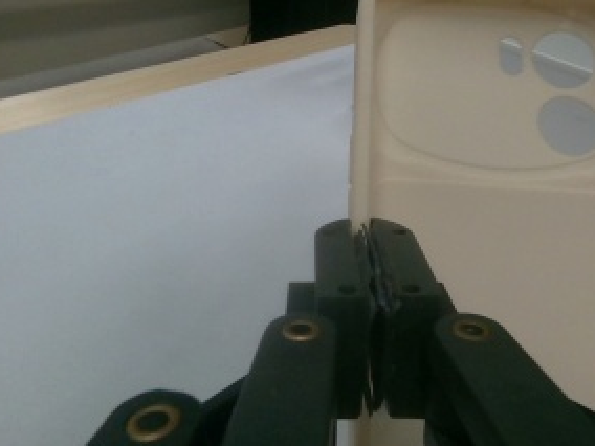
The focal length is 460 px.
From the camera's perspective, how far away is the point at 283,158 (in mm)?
331

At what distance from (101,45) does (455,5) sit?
1.552m

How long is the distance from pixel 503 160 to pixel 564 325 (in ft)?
0.141

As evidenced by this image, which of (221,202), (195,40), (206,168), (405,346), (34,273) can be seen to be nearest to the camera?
(405,346)

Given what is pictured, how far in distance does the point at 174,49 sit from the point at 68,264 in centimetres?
154.7

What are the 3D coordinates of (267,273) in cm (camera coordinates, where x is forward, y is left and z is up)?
(24.6, 1.6, -2.7)

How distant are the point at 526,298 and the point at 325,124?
0.941 ft

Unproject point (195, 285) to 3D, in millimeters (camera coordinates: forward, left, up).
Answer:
(236, 52, -32)

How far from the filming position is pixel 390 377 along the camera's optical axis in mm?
67

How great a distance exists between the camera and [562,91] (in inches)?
4.64

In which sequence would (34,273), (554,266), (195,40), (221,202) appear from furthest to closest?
(195,40)
(221,202)
(34,273)
(554,266)

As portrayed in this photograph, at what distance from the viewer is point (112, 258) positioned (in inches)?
9.71

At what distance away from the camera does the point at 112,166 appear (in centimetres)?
30.8

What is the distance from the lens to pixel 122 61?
1.519m

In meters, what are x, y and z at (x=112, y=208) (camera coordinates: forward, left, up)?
(0.277, 0.111, 0.009)

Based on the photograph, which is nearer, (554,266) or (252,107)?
(554,266)

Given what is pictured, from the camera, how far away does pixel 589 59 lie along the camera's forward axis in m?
0.118

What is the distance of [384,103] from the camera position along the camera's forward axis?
120 mm

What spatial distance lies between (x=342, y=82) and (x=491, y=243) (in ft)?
1.161

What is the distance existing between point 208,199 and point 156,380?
12.4cm

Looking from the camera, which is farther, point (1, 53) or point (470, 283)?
point (1, 53)

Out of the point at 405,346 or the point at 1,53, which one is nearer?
the point at 405,346

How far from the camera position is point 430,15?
123mm
